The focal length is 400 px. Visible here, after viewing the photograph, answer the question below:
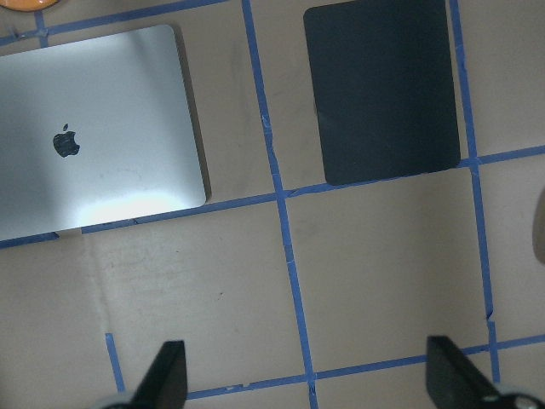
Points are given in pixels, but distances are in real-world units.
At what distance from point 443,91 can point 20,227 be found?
1.764 ft

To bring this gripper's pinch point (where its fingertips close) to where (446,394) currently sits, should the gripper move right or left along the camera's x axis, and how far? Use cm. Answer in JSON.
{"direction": "right", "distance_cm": 4.4}

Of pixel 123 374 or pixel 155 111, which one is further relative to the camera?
pixel 123 374

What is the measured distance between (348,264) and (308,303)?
7.1 cm

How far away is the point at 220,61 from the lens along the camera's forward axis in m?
0.467

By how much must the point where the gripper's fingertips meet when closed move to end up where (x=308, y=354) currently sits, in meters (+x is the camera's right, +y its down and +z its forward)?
(0.033, 0.137, 0.352)

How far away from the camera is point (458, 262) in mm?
496

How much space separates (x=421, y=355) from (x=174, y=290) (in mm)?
328

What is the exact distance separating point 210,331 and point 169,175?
0.678ft

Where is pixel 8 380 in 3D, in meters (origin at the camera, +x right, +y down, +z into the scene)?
(-0.353, 0.234, 0.521)

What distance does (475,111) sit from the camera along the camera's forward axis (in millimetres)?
471

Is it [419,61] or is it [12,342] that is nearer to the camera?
[419,61]

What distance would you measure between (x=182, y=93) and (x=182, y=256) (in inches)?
7.80

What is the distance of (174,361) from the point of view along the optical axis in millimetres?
130

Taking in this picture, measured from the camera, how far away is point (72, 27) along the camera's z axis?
1.518 ft

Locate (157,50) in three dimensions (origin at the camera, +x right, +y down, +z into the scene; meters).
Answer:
(-0.136, -0.179, 0.460)

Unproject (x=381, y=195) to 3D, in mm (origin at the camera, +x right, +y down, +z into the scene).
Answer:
(132, -11, 485)

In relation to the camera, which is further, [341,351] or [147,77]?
[341,351]

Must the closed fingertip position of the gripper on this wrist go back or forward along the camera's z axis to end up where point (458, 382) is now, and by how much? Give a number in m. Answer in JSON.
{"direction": "back", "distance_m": 0.041}

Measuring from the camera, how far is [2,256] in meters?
0.500

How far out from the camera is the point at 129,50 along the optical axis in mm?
460

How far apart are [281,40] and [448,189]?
269mm

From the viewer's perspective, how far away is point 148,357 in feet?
1.688

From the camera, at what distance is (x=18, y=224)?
0.487 m

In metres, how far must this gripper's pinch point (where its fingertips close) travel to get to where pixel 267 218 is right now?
0.333
